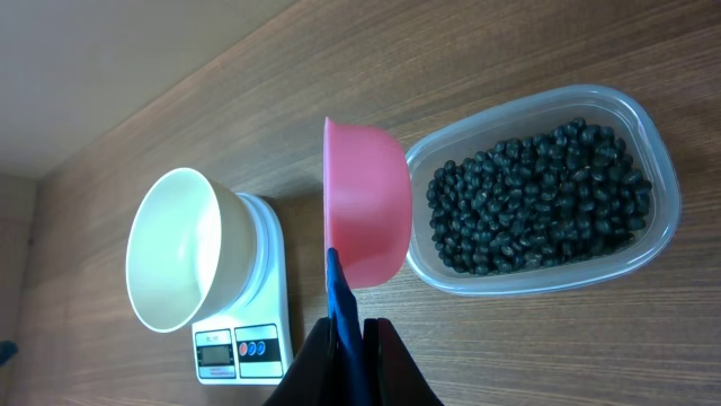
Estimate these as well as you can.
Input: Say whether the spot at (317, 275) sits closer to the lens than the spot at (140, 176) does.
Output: Yes.
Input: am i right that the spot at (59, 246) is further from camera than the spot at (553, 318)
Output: Yes.
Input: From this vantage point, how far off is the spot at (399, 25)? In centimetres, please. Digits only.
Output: 39.5
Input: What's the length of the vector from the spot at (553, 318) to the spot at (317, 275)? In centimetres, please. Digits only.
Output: 22.6
